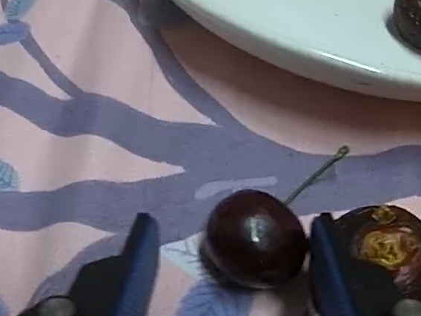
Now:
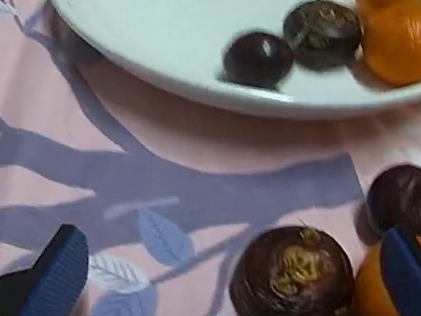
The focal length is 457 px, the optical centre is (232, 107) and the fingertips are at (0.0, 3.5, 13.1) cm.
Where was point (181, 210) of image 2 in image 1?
[279, 192]
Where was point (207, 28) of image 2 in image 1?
[298, 0]
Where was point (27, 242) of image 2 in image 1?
[106, 223]
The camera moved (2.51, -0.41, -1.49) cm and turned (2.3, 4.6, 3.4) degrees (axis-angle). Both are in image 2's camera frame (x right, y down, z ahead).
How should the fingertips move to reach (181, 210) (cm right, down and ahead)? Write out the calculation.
In image 1: (279, 192)
Lens distortion: small
Without the rotation = (279, 192) rotated by (-2.3, -4.6, -3.4) degrees = (248, 209)
Shift in x = 248 - 181 = 67 px
Pixels from centre = 248 - 232 = 16 px
Depth = (focal length * move right - pixels from centre * move ahead) / shift = (457 * 2.51 - 16 * (-1.49)) / 67 = (1147.07 - (-23.84)) / 67 = 1170.91 / 67 = 17.5 cm
Right of the camera = (x - centre x) * depth / focal length = (181 - 232) * 17.5 / 457 = -2.0 cm
Down from the camera = (y - centre y) * depth / focal length = (210 - 107) * 17.5 / 457 = 3.9 cm
Offset = (right, down, depth) - fingertips = (-2.0, 3.9, 17.5) - (0.0, 3.5, 13.1) = (-2.0, 0.4, 4.4) cm
Would the fingertips close on that exact spot? no
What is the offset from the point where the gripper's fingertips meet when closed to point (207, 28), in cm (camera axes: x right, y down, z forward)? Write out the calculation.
In image 1: (298, 0)
Lens distortion: small
Without the rotation = (298, 0) rotated by (-2.3, -4.6, -3.4) degrees = (255, 17)
Shift in x = 255 - 207 = 48 px
Pixels from centre = 255 - 232 = 23 px
Depth = (focal length * move right - pixels from centre * move ahead) / shift = (457 * 2.51 - 23 * (-1.49)) / 48 = (1147.07 - (-34.27)) / 48 = 1181.34 / 48 = 24.6 cm
Right of the camera = (x - centre x) * depth / focal length = (207 - 232) * 24.6 / 457 = -1.3 cm
Down from the camera = (y - centre y) * depth / focal length = (28 - 107) * 24.6 / 457 = -4.3 cm
Offset = (right, down, depth) - fingertips = (-1.3, -4.3, 24.6) - (0.0, 3.5, 13.1) = (-1.3, -7.8, 11.5) cm
Would the fingertips close on that exact spot? no
